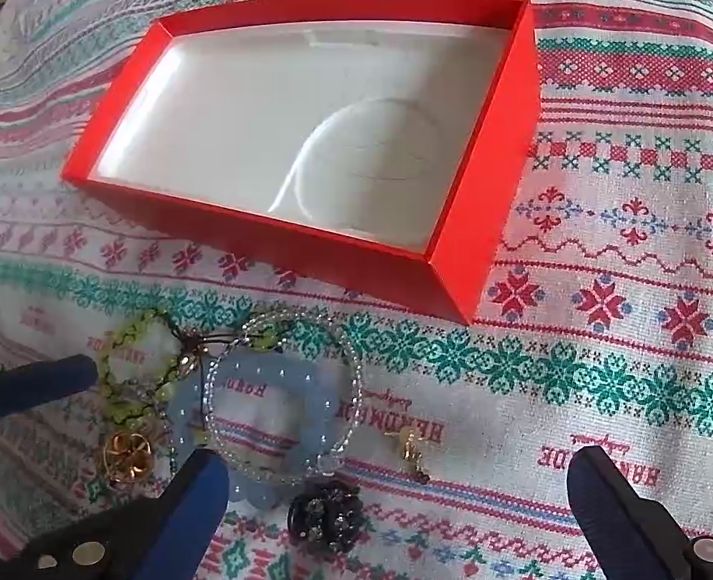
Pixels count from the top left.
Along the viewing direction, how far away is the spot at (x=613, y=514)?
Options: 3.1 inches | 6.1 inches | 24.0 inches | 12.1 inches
3.1 inches
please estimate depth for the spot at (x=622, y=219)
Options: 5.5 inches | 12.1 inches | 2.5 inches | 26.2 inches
5.5 inches
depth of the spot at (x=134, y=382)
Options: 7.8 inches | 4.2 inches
7.8 inches
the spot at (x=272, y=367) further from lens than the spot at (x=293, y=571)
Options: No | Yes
Yes
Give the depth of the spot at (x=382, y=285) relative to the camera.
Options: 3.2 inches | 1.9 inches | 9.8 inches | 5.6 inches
5.6 inches
